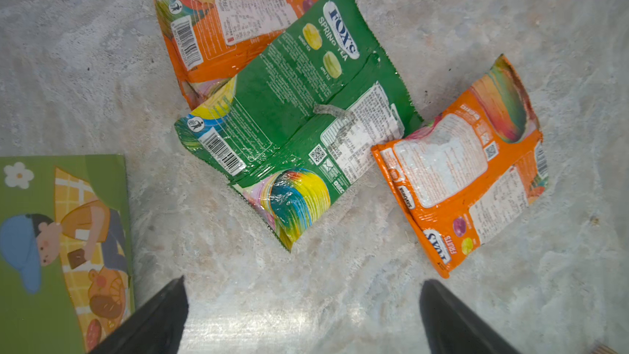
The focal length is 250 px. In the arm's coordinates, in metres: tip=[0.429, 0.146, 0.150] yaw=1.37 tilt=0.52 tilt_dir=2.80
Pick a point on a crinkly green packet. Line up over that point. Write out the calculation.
Crinkly green packet: at (287, 128)
Where the gripper would land: (291, 222)
Gap right in the image: about -0.003 m
Gap up in the image: about 0.071 m
Image right, in the arm's axes = (cos(yaw), sin(yaw)) = (cos(1.37), sin(1.37)) = (0.199, 0.980)
Image up, in the arm's axes = (-sin(yaw), cos(yaw)) = (-0.980, 0.199)
Move = gap right * image right + gap up * image up = -0.003 * (0.199, 0.980) + 0.071 * (-0.980, 0.199) = (-0.070, 0.011) m
Goal = tip + move = (0.429, 0.146) + (-0.070, 0.011) = (0.359, 0.157) m
Length of the move = sqrt((-0.070)^2 + 0.011^2) = 0.071 m
Lined up to begin with (within 0.02 m)? 0.071 >= 0.02, so no
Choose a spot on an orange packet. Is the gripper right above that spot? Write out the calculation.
Orange packet: at (464, 172)
Where the gripper would land: (291, 222)
Gap right in the image: about 0.140 m
Gap up in the image: about 0.039 m
Image right, in the arm's axes = (cos(yaw), sin(yaw)) = (cos(1.37), sin(1.37)) = (0.199, 0.980)
Image up, in the arm's axes = (-sin(yaw), cos(yaw)) = (-0.980, 0.199)
Move = gap right * image right + gap up * image up = 0.140 * (0.199, 0.980) + 0.039 * (-0.980, 0.199) = (-0.010, 0.145) m
Goal = tip + move = (0.429, 0.146) + (-0.010, 0.145) = (0.419, 0.291) m
Length of the move = sqrt((-0.010)^2 + 0.145^2) = 0.145 m
Lined up (within 0.02 m)? 0.145 >= 0.02, so no
